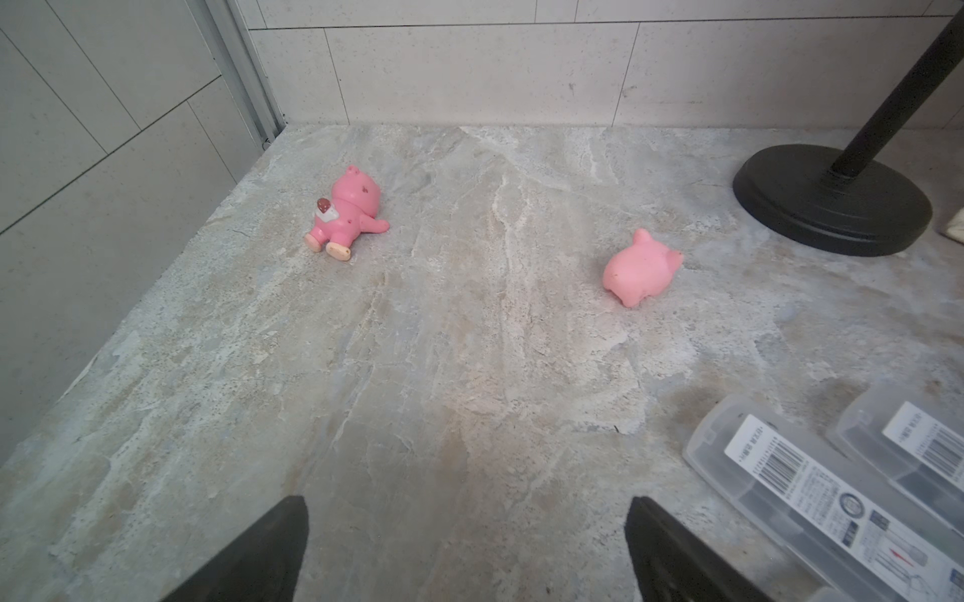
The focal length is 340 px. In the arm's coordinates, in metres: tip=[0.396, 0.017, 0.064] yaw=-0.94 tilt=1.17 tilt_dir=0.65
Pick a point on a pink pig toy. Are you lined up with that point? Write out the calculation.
Pink pig toy: at (346, 214)
Where the gripper would land if it went straight down: (473, 542)
Gap right in the picture ≈ -0.086 m
Gap up in the picture ≈ 0.179 m
Picture right, in the arm's axes = (cos(yaw), sin(yaw)) = (cos(-0.94), sin(-0.94)) = (0.590, -0.808)
Picture up, in the arm's axes = (-sin(yaw), cos(yaw)) = (0.808, 0.590)
Move = gap right × picture right + gap up × picture up = -0.086 × (0.590, -0.808) + 0.179 × (0.808, 0.590) = (0.094, 0.175) m
New position = tip + move = (0.396, 0.017) + (0.094, 0.175) = (0.490, 0.192) m
Length of the move = √(0.094² + 0.175²) = 0.199 m
Lined up (within 0.02 m)? 0.199 ≥ 0.02, so no
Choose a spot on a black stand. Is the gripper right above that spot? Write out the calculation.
Black stand: at (818, 193)
Where the gripper would land if it went straight down: (473, 542)
Gap right in the picture ≈ 0.246 m
Gap up in the picture ≈ 0.192 m
Picture right, in the arm's axes = (cos(yaw), sin(yaw)) = (cos(-0.94), sin(-0.94)) = (0.590, -0.808)
Picture up, in the arm's axes = (-sin(yaw), cos(yaw)) = (0.808, 0.590)
Move = gap right × picture right + gap up × picture up = 0.246 × (0.590, -0.808) + 0.192 × (0.808, 0.590) = (0.300, -0.085) m
New position = tip + move = (0.396, 0.017) + (0.300, -0.085) = (0.696, -0.068) m
Length of the move = √(0.300² + (-0.085)²) = 0.312 m
Lined up (within 0.02 m)? 0.312 ≥ 0.02, so no
